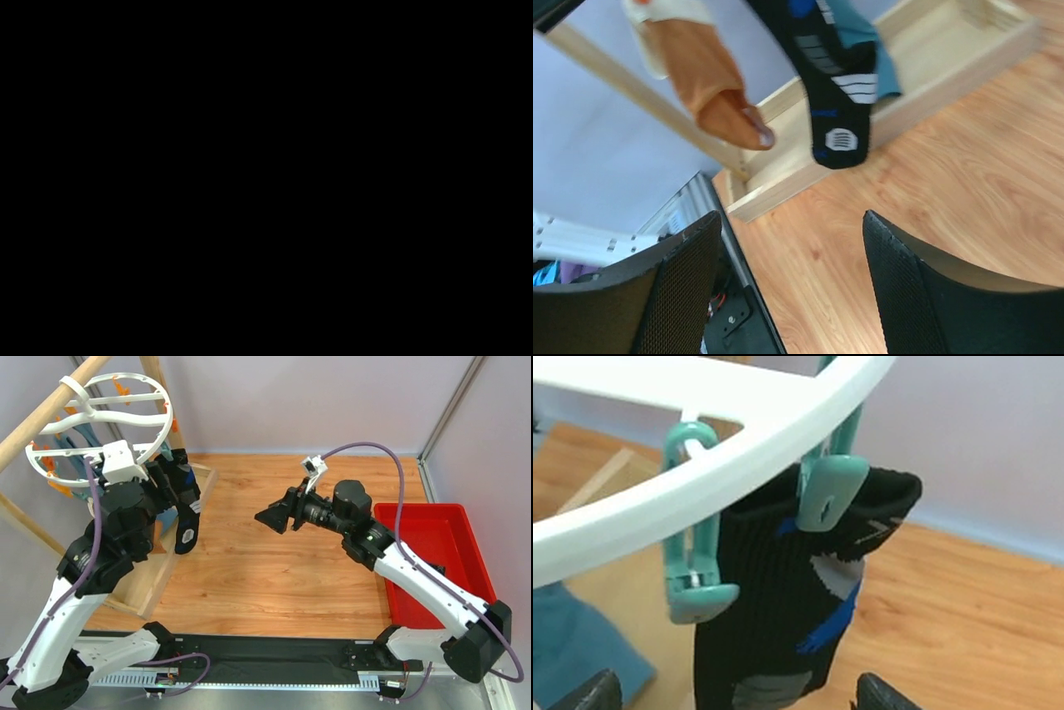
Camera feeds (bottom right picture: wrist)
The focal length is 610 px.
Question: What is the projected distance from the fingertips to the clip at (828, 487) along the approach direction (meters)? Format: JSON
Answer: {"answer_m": 0.066}

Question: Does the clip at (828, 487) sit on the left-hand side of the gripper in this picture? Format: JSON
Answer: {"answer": false}

